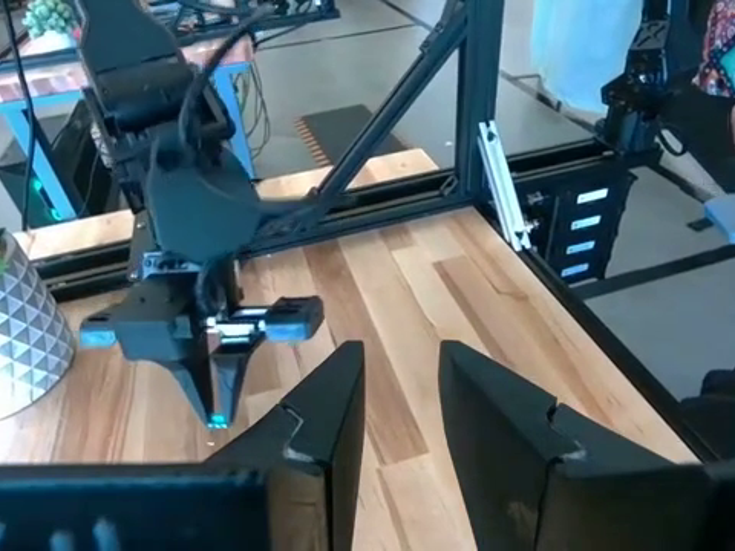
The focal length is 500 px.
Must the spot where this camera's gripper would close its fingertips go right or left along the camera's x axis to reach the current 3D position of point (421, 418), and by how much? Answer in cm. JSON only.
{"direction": "right", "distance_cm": 3.5}

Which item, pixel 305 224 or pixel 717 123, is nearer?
pixel 305 224

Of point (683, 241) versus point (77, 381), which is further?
point (683, 241)

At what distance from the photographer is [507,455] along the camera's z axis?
72 millimetres

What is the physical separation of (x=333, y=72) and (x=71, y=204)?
2589 mm

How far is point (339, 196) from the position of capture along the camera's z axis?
1.947 ft

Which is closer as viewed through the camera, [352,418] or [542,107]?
[352,418]

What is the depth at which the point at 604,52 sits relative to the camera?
8.764 ft

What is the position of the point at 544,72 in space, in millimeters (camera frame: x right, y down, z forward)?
(1143, -1312, 3210)

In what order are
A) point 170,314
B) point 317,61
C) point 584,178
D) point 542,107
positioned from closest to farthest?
point 170,314 < point 584,178 < point 542,107 < point 317,61

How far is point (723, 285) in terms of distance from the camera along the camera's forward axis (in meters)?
1.748

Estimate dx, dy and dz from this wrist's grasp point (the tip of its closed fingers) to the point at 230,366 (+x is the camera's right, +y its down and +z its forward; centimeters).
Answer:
(-10.1, 4.1, 21.9)

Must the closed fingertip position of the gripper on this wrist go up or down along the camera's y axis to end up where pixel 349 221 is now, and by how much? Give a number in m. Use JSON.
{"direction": "up", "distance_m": 0.087}

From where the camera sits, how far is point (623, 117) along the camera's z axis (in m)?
0.666

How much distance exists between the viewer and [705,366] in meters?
1.488

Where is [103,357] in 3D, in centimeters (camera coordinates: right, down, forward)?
(-26.5, 8.2, 49.2)

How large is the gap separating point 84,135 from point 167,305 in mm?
1684

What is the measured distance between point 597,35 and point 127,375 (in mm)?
2939

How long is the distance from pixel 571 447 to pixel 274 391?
403 millimetres

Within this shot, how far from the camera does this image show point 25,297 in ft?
1.392

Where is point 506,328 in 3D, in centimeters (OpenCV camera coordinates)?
(13.3, 5.1, 47.7)

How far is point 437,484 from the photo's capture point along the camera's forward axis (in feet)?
1.191

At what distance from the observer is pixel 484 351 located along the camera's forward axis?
457 millimetres

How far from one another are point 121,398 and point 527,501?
46.2 cm

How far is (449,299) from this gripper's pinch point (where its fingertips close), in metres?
0.412

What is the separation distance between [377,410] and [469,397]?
0.344 m

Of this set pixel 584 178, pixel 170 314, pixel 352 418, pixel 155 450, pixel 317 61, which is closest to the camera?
pixel 352 418
